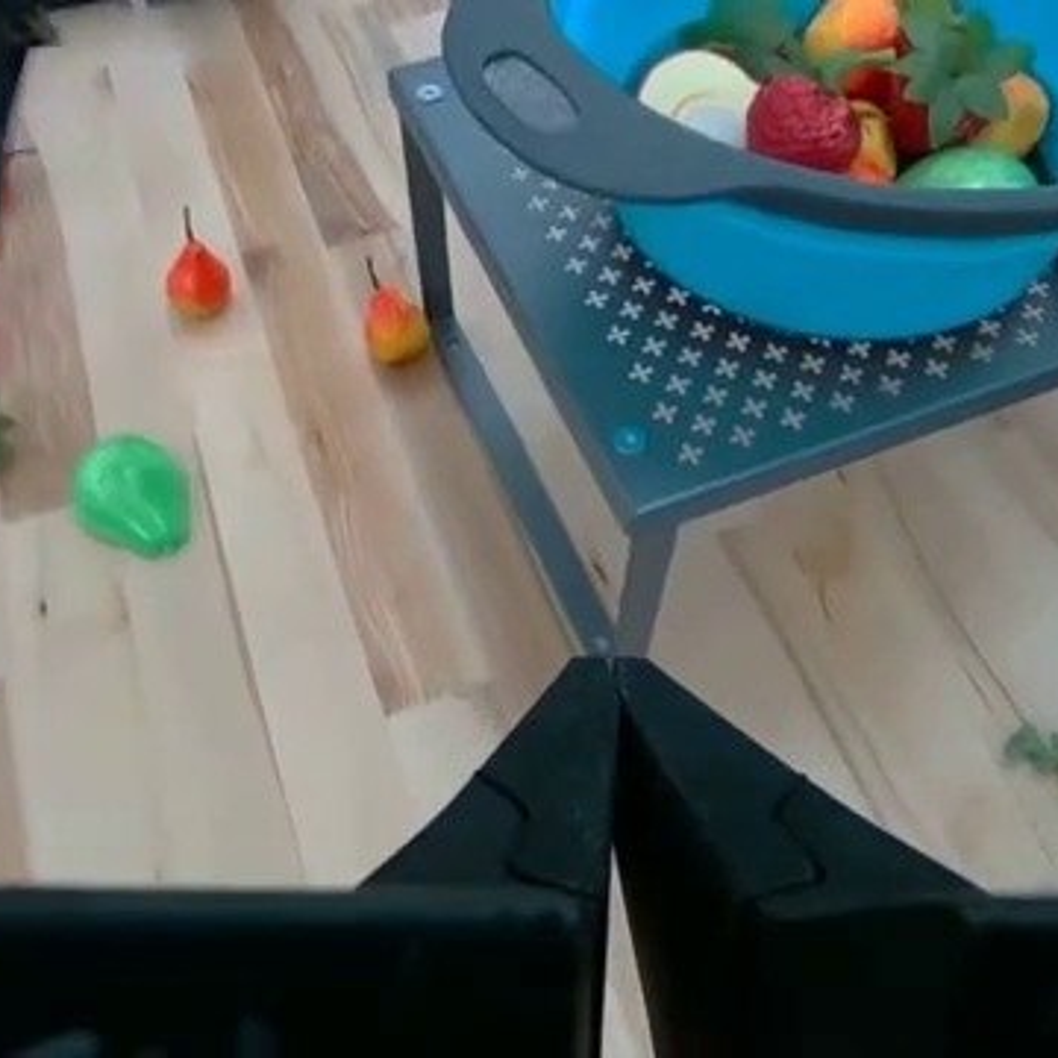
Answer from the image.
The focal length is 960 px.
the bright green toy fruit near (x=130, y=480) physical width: 4.5 cm.
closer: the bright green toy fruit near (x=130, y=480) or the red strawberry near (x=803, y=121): The red strawberry.
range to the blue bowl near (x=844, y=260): 22.8 cm.
